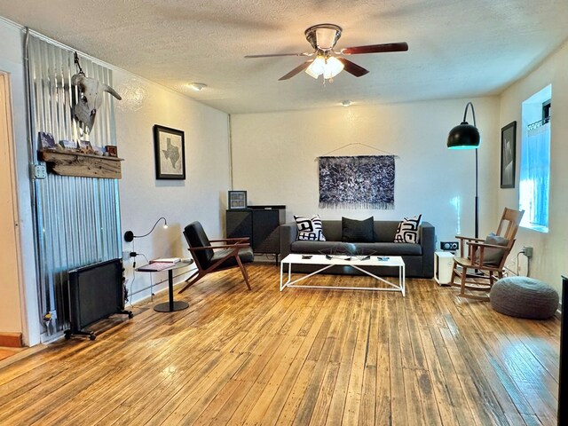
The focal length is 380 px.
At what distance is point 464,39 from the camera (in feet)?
10.7

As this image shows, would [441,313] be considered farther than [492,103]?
No

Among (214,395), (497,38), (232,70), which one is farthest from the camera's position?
(232,70)

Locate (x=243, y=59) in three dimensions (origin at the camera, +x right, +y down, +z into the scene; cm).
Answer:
(-40, -150, 373)

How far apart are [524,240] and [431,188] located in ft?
5.53

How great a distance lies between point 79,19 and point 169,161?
7.16 ft

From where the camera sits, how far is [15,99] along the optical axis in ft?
9.38

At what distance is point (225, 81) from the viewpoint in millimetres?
4477

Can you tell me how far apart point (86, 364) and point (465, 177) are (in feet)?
17.7

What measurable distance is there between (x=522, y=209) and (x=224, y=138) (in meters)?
4.48

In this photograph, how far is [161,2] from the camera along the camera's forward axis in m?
2.54

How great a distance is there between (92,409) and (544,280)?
413cm

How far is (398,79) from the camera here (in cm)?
451

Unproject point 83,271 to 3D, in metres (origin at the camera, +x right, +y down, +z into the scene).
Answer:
(-1.70, 0.49, 3.22)

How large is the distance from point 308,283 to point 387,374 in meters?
2.44

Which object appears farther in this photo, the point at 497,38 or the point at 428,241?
the point at 428,241

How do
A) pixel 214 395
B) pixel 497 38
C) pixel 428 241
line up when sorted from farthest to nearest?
pixel 428 241 > pixel 497 38 > pixel 214 395

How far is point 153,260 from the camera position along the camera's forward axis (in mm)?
4203

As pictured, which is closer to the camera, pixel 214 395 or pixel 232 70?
pixel 214 395

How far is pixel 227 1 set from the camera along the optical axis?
99.5 inches

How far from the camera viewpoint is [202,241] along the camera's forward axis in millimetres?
4488

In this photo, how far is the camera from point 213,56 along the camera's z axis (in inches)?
142

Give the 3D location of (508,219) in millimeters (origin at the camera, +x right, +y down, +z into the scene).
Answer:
(2585, 77, 4387)
